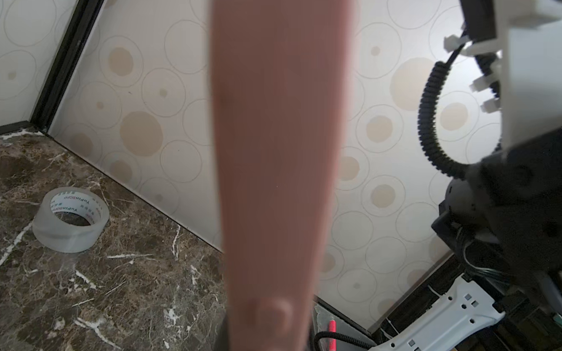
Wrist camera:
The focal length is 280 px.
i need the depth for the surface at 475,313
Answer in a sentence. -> Seen from the camera, the surface at 475,313 lies at a depth of 44.4 cm.
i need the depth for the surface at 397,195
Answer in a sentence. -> Seen from the camera, the surface at 397,195 lies at a depth of 71.7 cm.
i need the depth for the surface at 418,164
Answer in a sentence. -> Seen from the camera, the surface at 418,164 lies at a depth of 69.2 cm.
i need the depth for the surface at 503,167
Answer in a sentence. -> Seen from the camera, the surface at 503,167 lies at a depth of 13.3 cm.
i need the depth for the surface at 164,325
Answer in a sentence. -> Seen from the camera, the surface at 164,325 lies at a depth of 44.4 cm.
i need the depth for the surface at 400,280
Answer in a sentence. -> Seen from the camera, the surface at 400,280 lies at a depth of 79.8 cm.
